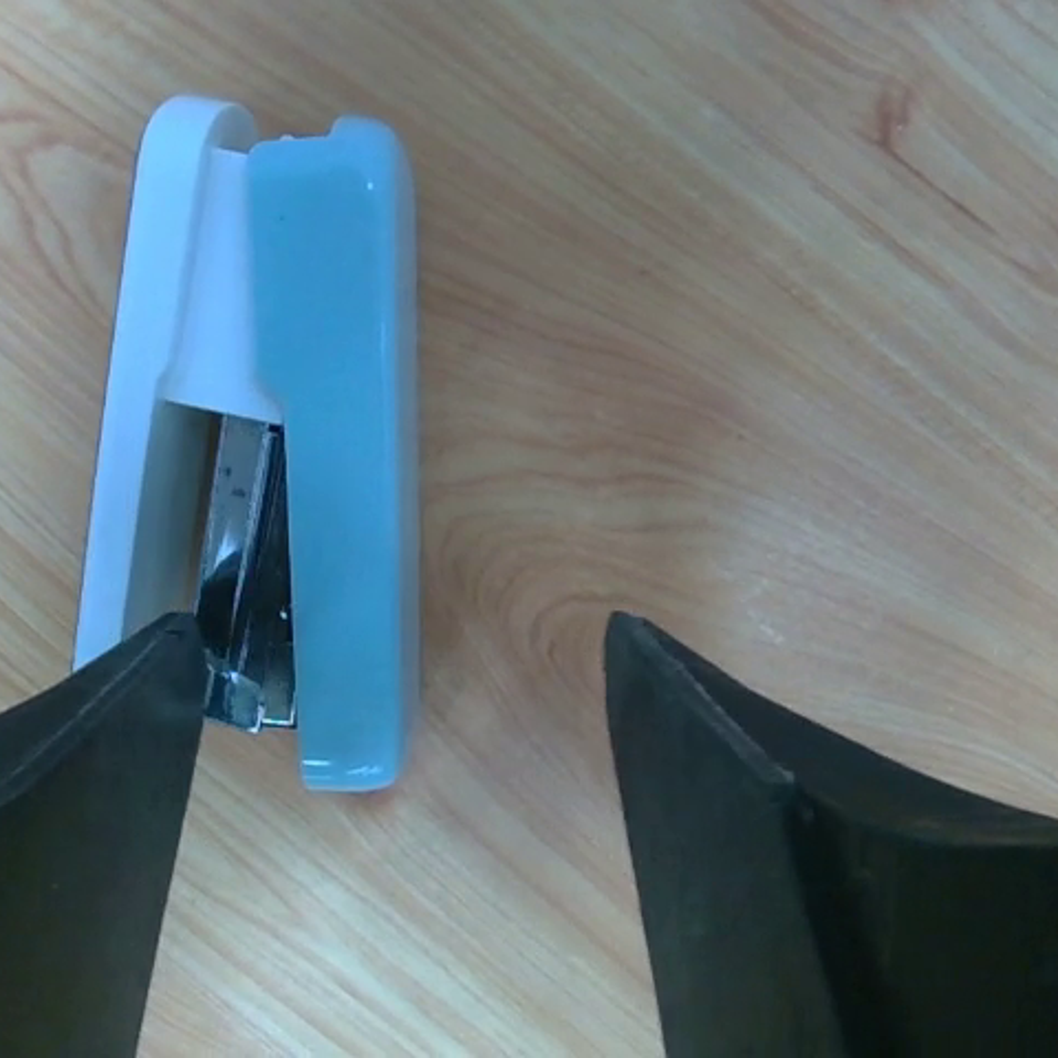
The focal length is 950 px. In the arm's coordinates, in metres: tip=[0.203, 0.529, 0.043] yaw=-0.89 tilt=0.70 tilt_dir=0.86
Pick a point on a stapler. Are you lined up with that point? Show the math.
Stapler: at (252, 519)
Where the gripper would land if it went straight down: (365, 638)
Error right in the picture: about -0.017 m
Error up in the picture: about 0.019 m
Picture right, in the arm's axes = (cos(yaw), sin(yaw)) = (cos(-0.89), sin(-0.89)) = (0.629, -0.777)
Picture up, in the arm's axes = (-sin(yaw), cos(yaw)) = (0.777, 0.629)
Move = error right * picture right + error up * picture up = -0.017 * (0.629, -0.777) + 0.019 * (0.777, 0.629) = (0.004, 0.025) m
New position = tip + move = (0.203, 0.529) + (0.004, 0.025) = (0.207, 0.554) m
Distance to move = sqrt(0.004^2 + 0.025^2) = 0.025 m
Lined up (within 0.02 m)? 0.025 >= 0.02, so no
